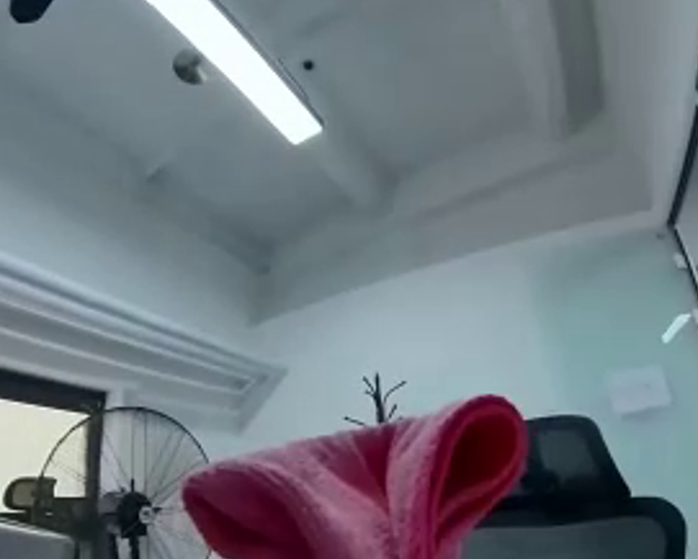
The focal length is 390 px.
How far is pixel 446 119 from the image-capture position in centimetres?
268.9

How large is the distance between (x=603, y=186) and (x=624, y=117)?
0.453 m

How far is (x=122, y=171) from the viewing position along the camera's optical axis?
2.660 meters

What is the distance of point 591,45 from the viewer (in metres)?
2.094

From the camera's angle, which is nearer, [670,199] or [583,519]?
[583,519]

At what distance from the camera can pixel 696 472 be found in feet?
3.965

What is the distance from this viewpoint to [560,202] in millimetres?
2318

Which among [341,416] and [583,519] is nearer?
[583,519]

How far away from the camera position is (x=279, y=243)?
3.615 meters

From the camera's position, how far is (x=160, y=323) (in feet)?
7.117

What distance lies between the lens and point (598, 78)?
2.277 metres

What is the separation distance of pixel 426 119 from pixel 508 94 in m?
0.581

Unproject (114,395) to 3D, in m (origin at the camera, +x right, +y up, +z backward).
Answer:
(-1.547, -0.672, -2.317)

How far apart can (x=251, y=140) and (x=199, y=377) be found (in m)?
1.712

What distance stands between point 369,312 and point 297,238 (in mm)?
1191

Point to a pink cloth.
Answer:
(356, 506)

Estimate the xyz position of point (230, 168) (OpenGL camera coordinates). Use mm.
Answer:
(-850, 809, -2873)

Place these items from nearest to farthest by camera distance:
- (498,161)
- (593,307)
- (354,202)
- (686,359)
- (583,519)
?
(583,519), (686,359), (593,307), (498,161), (354,202)
